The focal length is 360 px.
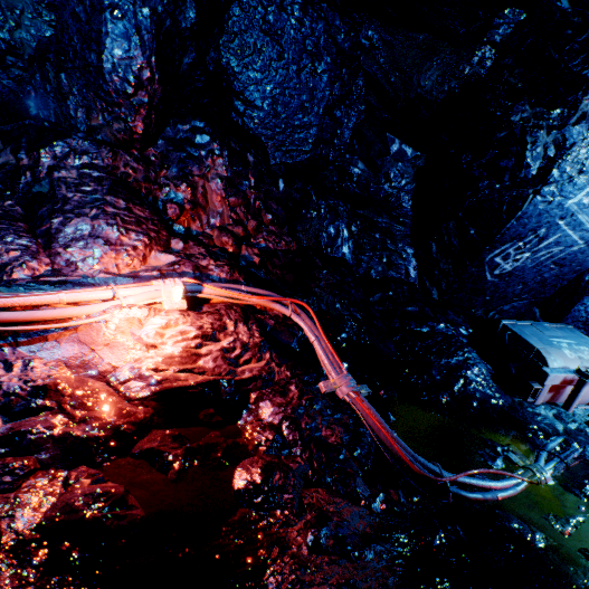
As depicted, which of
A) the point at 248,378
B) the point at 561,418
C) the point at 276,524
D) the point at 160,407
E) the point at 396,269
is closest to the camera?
the point at 276,524

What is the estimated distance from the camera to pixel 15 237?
133 inches

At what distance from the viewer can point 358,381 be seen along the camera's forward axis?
13.5 feet

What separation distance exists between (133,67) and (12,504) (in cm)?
386

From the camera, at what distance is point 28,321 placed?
2.69 m

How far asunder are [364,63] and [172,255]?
2.97 metres

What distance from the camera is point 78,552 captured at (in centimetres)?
165

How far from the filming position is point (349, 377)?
3376mm

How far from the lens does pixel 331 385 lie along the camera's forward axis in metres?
3.30

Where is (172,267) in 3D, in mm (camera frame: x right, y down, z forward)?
(-1261, -270, 3837)

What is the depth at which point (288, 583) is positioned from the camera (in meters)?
1.74

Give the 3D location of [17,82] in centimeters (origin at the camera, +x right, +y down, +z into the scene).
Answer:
(-279, -214, 390)

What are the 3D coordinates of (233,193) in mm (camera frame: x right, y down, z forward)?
(-748, -1238, 4564)

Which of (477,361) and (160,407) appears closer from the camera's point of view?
(160,407)

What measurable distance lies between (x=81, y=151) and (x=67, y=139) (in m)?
0.15

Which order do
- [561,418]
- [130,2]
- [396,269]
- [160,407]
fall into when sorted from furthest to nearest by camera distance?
[396,269], [561,418], [130,2], [160,407]

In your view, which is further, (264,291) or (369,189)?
(369,189)

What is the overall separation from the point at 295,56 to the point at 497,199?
9.72 feet

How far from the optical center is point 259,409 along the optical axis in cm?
297

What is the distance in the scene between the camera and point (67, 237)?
3.53 metres

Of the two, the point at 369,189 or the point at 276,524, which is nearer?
the point at 276,524

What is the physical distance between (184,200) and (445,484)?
399cm

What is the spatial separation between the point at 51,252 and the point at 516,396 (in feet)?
18.3
